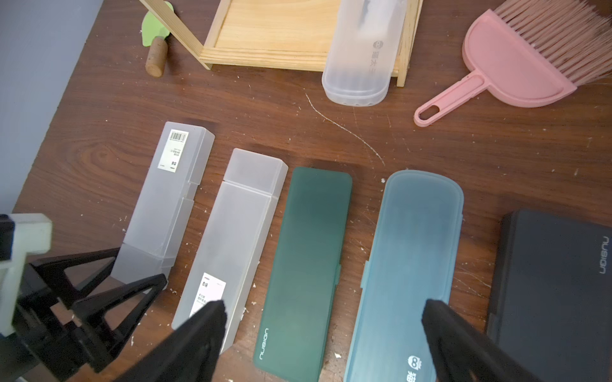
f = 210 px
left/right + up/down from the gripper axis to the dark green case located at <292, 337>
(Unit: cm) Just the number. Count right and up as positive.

(-2.3, -13.0)

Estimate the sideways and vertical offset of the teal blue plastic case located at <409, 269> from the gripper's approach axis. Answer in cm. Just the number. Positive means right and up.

(9.2, -6.9)

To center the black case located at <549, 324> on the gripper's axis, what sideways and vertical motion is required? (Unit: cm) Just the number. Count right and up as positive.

(18.6, -7.6)

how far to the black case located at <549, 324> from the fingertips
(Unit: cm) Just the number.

20.7

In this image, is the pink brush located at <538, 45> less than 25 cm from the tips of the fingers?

no

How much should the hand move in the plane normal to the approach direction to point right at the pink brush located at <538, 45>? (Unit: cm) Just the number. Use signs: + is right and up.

(24.3, 11.7)

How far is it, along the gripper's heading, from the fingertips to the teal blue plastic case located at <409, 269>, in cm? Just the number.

9.4

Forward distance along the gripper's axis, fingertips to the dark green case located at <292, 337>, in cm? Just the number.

6.8

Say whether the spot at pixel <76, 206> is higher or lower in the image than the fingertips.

higher

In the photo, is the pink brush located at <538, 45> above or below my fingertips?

above

